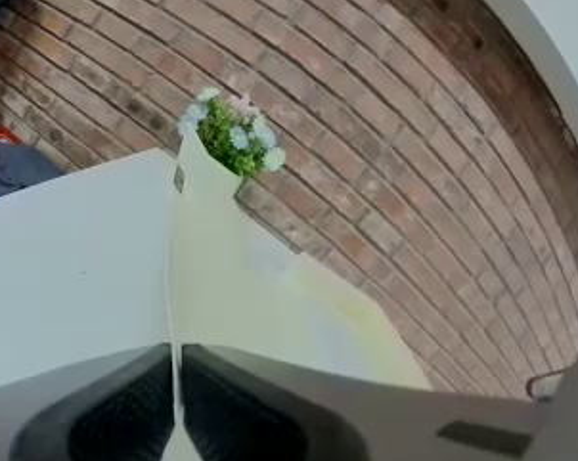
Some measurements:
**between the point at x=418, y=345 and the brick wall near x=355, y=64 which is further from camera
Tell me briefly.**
The point at x=418, y=345.

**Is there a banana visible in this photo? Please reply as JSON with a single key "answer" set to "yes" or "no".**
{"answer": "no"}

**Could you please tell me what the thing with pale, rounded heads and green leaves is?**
A bunch of flowers

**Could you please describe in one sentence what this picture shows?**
A tilted wide-angle view shows pale flat surfaces and a bunch of light blue and white flowers with green leaves in front of a brick wall, with dark gripper fingers at the bottom edge.

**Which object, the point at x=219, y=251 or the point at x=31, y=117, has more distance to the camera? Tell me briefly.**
The point at x=31, y=117 is further away.

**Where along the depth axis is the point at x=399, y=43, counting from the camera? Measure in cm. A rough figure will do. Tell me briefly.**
Its depth is about 57 cm.

